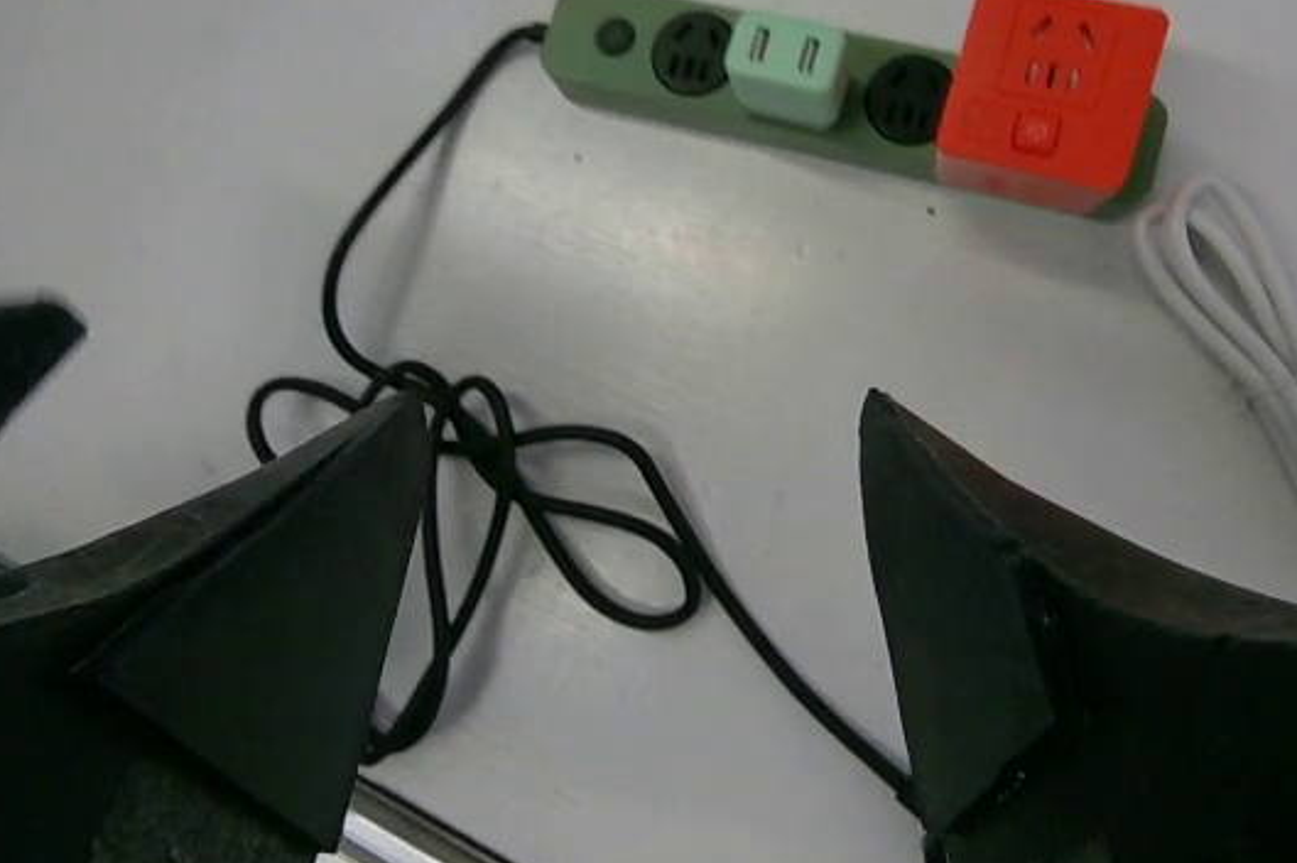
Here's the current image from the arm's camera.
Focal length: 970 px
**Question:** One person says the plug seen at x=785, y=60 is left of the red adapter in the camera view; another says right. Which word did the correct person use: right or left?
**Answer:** Left.

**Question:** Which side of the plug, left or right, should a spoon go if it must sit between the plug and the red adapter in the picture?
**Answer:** Right.

